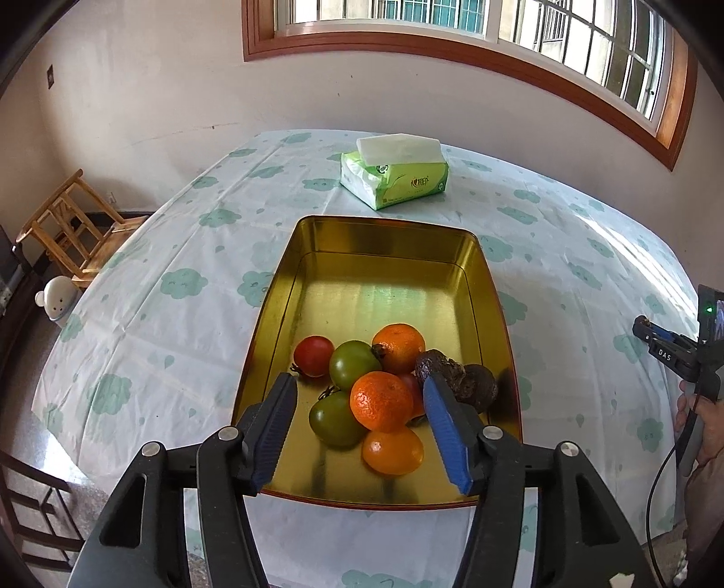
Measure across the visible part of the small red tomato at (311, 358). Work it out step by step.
Physical span ≈ 3.0 cm
Edge pixels: (307, 376), (318, 335)
Span in the image = √((318 - 307)² + (376 - 335)²) = 42 px
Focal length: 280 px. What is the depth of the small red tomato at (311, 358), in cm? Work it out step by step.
Distance = focal length · physical span / span in the image = 280 · 3.0 / 42 = 20.0 cm
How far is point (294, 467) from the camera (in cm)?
16.8
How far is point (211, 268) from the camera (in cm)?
28.0
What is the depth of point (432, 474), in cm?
16.7
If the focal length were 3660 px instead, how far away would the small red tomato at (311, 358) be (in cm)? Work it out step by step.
Distance = focal length · physical span / span in the image = 3660 · 3.0 / 42 = 261.4 cm
